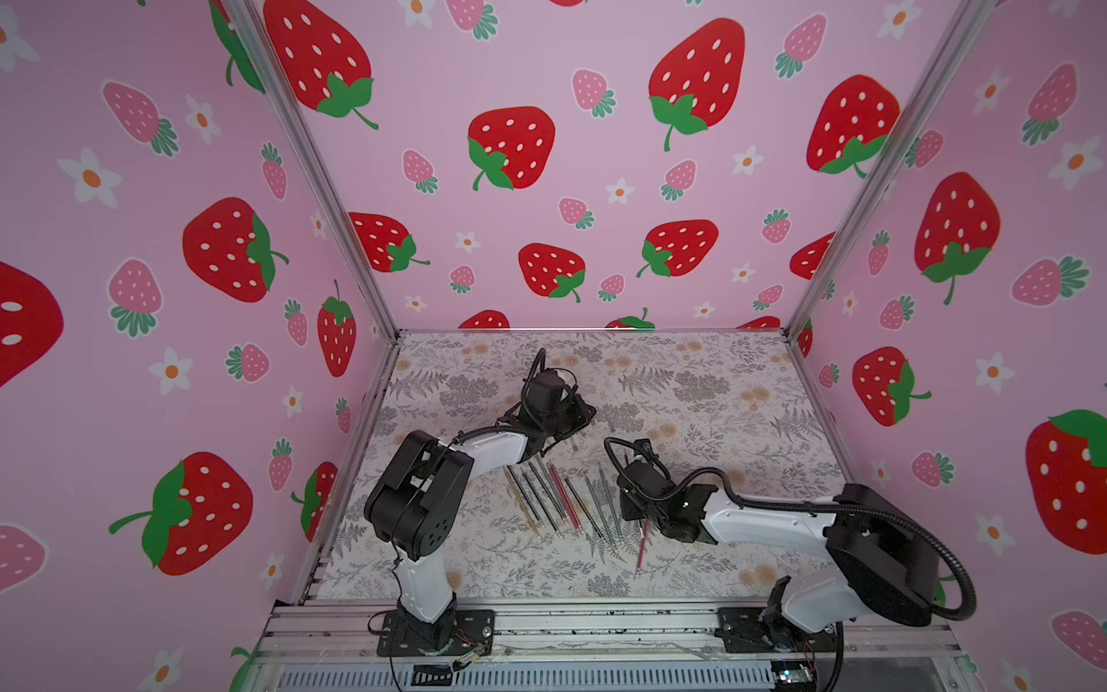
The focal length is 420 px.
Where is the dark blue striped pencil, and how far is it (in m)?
(523, 472), 0.962 m
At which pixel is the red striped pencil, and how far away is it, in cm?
(575, 516), 88.9 cm
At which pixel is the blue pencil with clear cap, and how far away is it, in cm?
(559, 502), 91.2 cm
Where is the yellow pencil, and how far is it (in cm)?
(511, 478), 94.7 cm
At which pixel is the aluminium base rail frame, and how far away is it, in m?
(309, 645), 0.752 m
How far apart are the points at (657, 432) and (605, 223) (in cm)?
52.2
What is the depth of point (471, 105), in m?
0.82
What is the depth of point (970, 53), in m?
0.73
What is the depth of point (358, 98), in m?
0.81
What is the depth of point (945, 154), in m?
0.78
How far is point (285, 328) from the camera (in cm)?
82.1
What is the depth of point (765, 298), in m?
1.19
